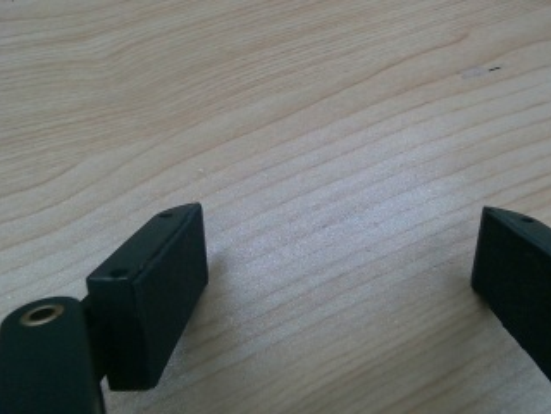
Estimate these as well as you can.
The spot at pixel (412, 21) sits 155mm from the camera.
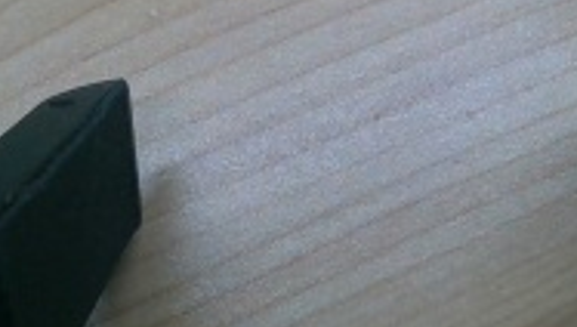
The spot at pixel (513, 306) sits 100mm from the camera.
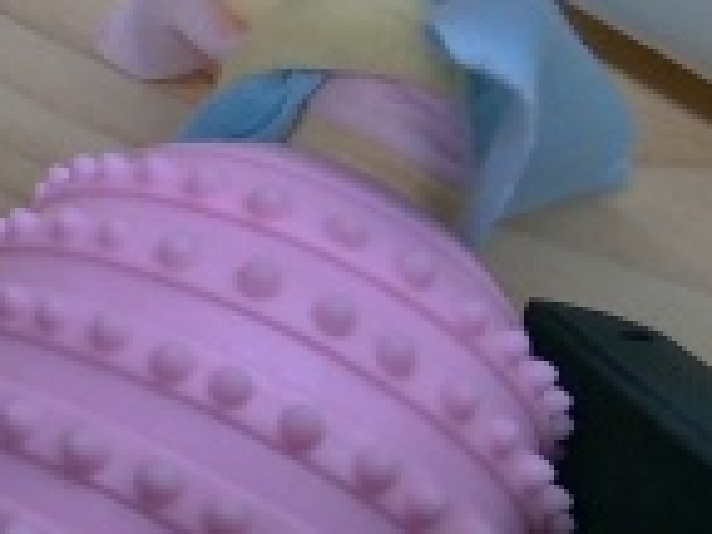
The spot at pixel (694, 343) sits 142mm from the camera.
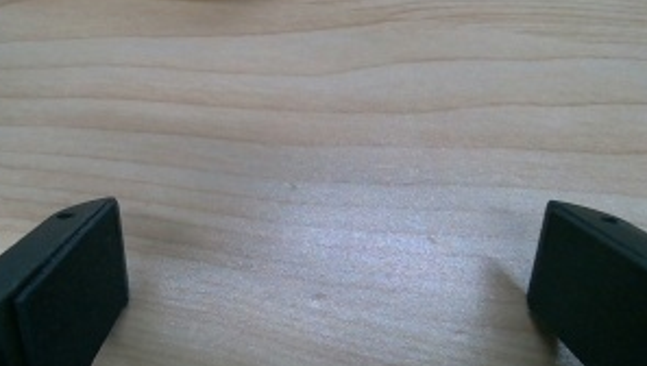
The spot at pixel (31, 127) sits 114mm from the camera.
